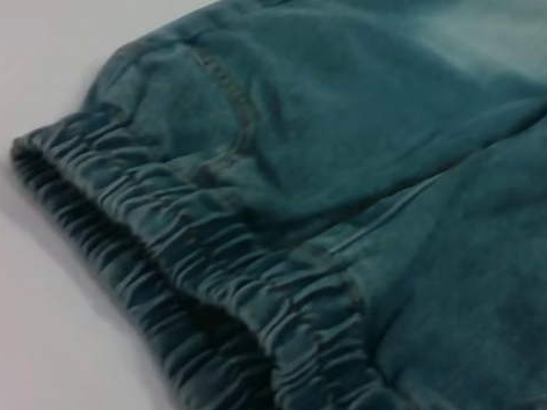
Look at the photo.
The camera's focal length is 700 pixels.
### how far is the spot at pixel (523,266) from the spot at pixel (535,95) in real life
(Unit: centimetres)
Roughly 15.0 cm

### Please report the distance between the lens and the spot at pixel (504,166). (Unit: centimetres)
Roughly 34.0 cm

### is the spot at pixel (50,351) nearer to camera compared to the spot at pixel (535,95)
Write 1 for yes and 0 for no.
1

